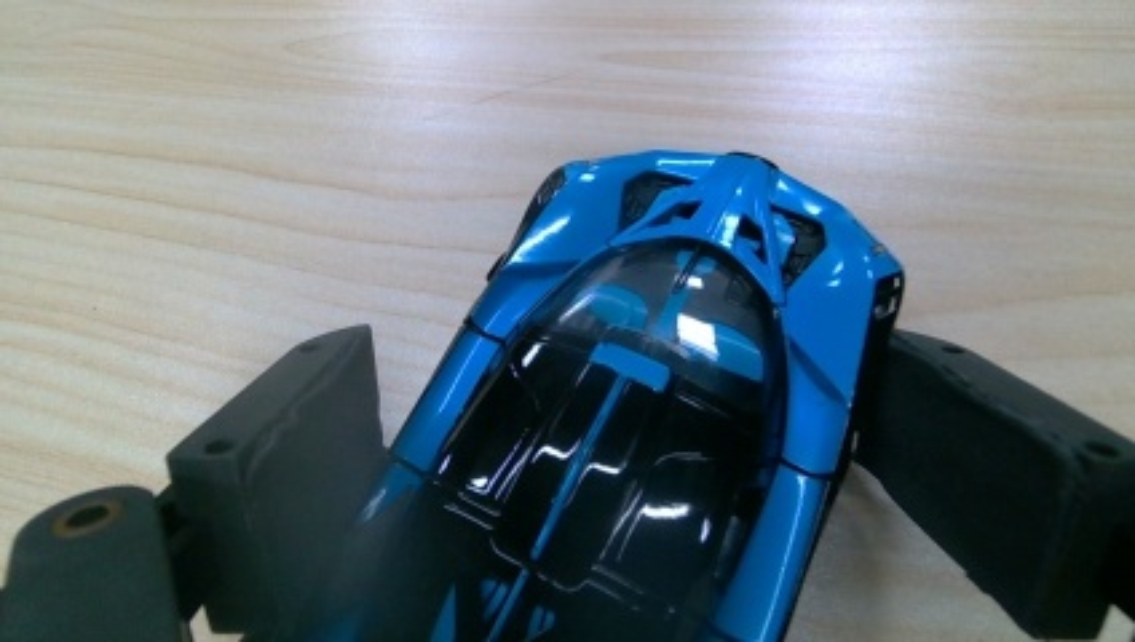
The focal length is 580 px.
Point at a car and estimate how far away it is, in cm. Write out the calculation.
Location: (619, 448)
Endpoints: (444, 358), (830, 501)
Size in pixels = √((830 - 444)² + (501 - 358)²) = 412 px
Real size ≈ 5.4 cm
Distance = focal length · real size / size in pixels = 580 · 5.4 / 412 = 7.6 cm
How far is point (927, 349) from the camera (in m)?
0.079
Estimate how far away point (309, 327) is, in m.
0.131
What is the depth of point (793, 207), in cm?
8.4
